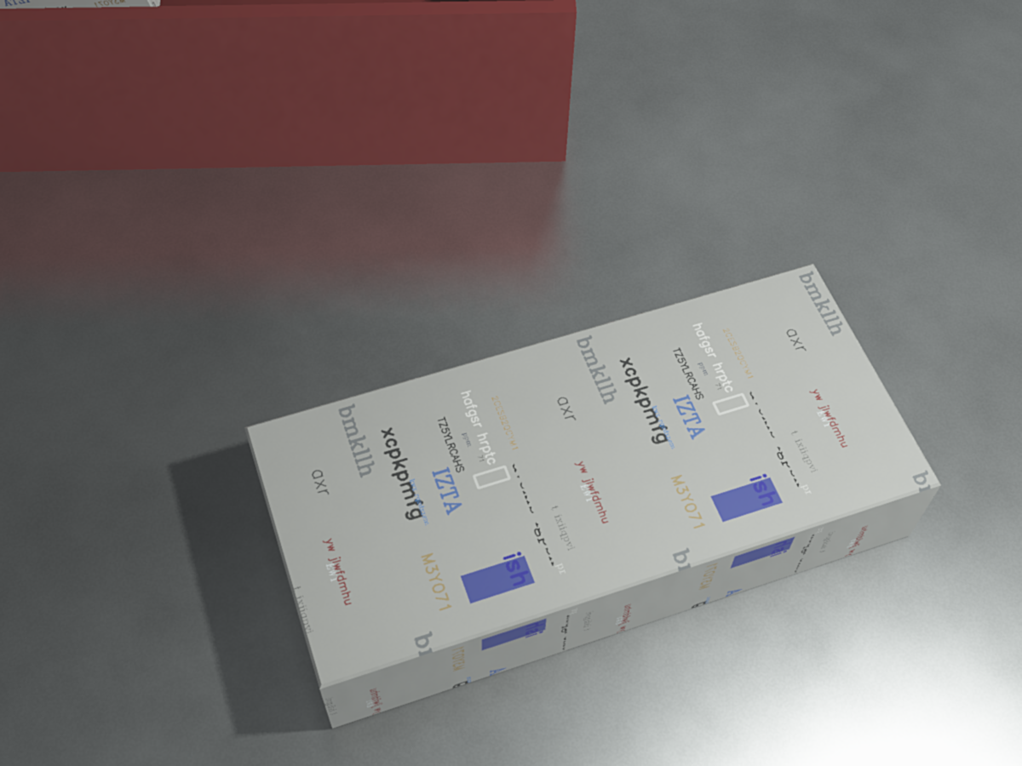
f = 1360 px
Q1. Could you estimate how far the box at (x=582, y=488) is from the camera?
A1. 40.1 cm

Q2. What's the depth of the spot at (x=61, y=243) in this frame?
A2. 49.0 cm

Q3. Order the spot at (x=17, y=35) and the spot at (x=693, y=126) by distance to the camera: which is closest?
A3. the spot at (x=17, y=35)

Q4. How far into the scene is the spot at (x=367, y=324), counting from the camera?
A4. 47.4 cm

